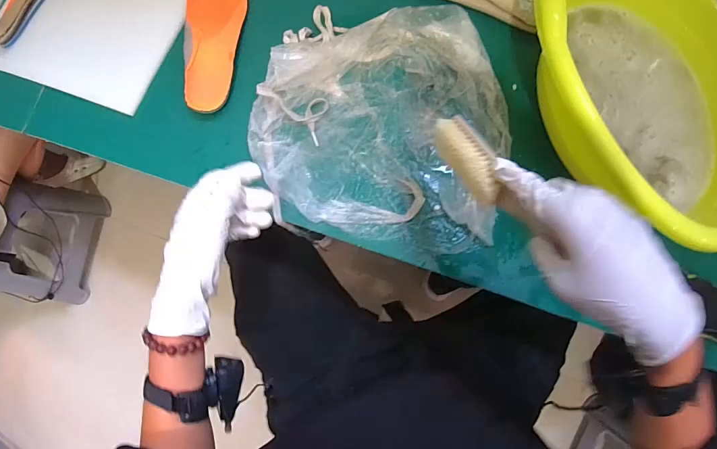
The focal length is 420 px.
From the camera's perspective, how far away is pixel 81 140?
1.600ft

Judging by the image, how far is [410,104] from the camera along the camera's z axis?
0.492 m

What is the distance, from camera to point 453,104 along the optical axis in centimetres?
49.3

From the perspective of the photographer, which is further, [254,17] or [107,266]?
[107,266]

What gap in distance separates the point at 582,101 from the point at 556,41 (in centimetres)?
6.2

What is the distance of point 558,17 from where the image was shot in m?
0.329

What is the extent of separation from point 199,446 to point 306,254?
14.40 inches

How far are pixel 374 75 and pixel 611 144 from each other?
0.968ft

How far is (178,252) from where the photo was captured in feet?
1.114

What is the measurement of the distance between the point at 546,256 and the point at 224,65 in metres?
0.433

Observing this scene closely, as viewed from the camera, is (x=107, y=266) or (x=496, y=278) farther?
(x=107, y=266)

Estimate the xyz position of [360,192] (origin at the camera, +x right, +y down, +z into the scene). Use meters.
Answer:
(0.002, -0.037, 0.479)

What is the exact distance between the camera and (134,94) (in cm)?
49.5

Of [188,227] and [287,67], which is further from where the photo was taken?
[287,67]

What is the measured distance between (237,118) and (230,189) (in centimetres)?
16.0

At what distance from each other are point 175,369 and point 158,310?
0.057 meters

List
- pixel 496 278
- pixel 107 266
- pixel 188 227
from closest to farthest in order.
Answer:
1. pixel 188 227
2. pixel 496 278
3. pixel 107 266

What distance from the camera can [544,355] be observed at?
58.1cm

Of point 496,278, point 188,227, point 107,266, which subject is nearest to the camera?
point 188,227

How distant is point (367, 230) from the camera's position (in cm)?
47.1

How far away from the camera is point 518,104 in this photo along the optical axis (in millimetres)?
499

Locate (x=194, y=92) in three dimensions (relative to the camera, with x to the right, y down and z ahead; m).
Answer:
(-0.203, -0.169, 0.475)

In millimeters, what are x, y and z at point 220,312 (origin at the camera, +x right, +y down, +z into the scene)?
(-224, 144, 639)
